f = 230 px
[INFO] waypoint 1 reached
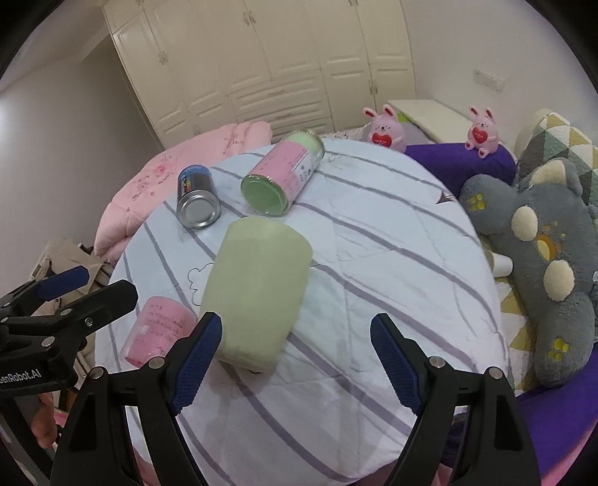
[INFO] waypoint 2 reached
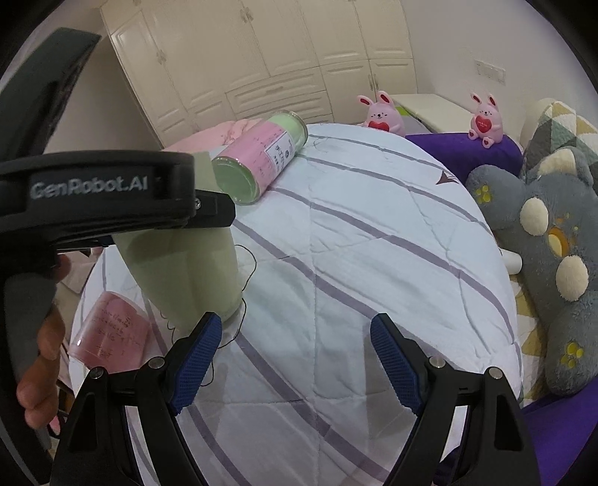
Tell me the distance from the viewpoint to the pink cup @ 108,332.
4.8 inches
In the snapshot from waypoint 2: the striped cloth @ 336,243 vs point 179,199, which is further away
the striped cloth @ 336,243
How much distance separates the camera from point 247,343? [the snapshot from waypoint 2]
5.6 inches
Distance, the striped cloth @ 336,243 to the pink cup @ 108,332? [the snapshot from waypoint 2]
7.5 inches
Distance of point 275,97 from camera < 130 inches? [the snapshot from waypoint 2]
yes
